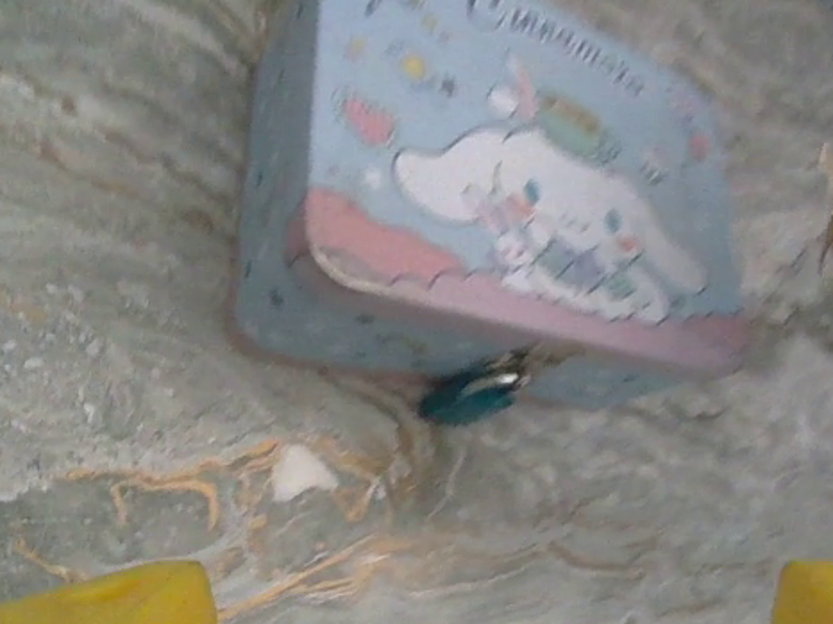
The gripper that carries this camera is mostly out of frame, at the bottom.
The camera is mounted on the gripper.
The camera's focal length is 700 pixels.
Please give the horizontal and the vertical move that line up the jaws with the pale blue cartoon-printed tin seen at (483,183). 0.003 meters to the left, then 0.023 meters up
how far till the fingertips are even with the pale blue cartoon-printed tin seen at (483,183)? 0.139 meters
